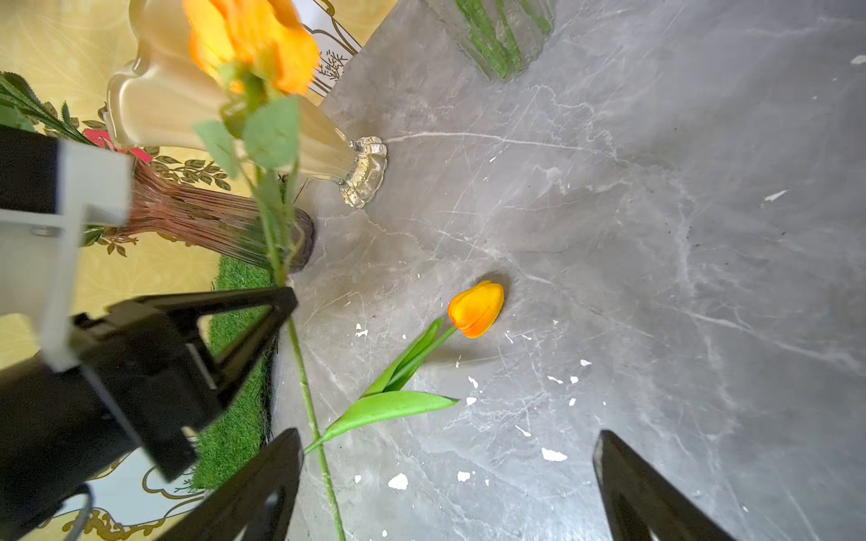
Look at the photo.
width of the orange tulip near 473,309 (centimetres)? Probably around 3.2 cm.
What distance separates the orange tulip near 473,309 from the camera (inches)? That's 9.2 in.
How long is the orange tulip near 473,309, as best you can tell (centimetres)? Around 4.6 cm, longest side.
